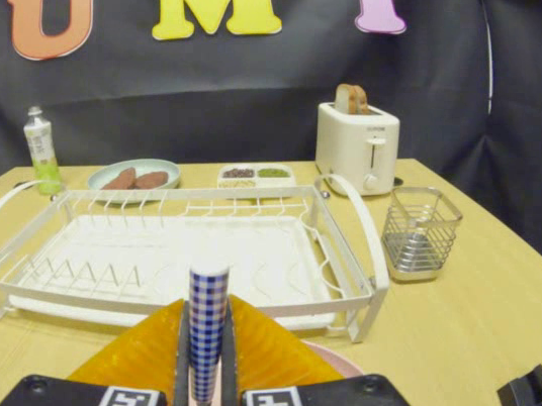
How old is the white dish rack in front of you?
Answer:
Can't tell from a photo
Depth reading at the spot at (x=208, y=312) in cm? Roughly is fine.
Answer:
Approximately 11 cm
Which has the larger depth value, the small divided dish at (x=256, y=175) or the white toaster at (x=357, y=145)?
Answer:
The small divided dish
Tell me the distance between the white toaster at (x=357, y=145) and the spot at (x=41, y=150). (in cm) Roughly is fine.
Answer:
Approximately 61 cm
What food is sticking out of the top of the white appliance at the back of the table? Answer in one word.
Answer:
Bread
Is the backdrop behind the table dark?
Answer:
Yes, it's dark
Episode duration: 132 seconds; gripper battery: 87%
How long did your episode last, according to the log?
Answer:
The episode lasted 132 seconds.
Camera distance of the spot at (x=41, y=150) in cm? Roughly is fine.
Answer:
Approximately 53 cm
